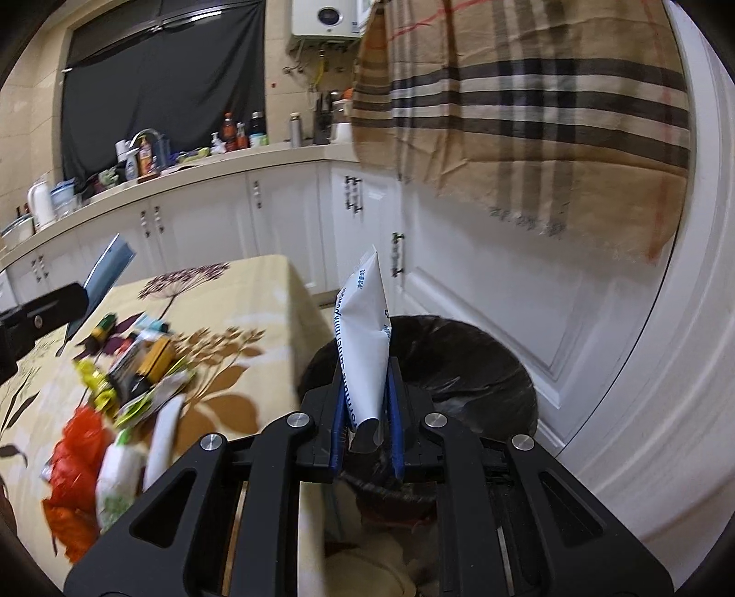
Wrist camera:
[request] what depth is point column 224, row 136 at
Options: 1.30 m | 0.29 m | 2.77 m | 0.61 m
[reply] 1.30 m
[request] Which of the two, point column 498, row 298 or point column 381, row 363, is further from the camera?
Options: point column 381, row 363 | point column 498, row 298
[reply] point column 498, row 298
[request] Figure out the depth difference between point column 306, row 56 and the closer point column 555, row 208
Options: 0.91 m | 0.47 m
[reply] 0.91 m
[request] Which one is closer up, point column 275, row 238 or point column 506, row 466?
Options: point column 506, row 466 | point column 275, row 238
[reply] point column 506, row 466
[request] For the log: distance between point column 275, row 238 and point column 381, row 363?
Options: 1.16 m | 0.19 m | 0.64 m | 0.35 m
[reply] 1.16 m
[request] For the log: distance between point column 306, row 56 and point column 224, row 136?
Options: 0.32 m | 0.67 m | 0.46 m
[reply] 0.67 m
